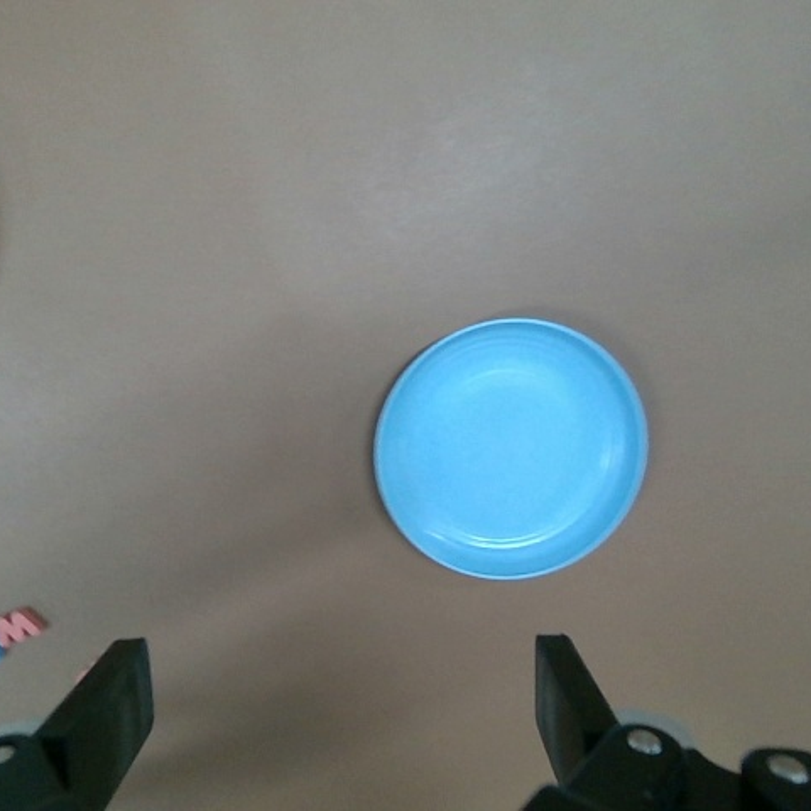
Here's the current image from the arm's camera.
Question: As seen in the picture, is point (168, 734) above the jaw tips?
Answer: Nope

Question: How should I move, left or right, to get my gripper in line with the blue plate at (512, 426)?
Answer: Right

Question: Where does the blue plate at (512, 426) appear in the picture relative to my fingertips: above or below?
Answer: Above

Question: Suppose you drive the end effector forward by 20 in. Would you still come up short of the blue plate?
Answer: Nope

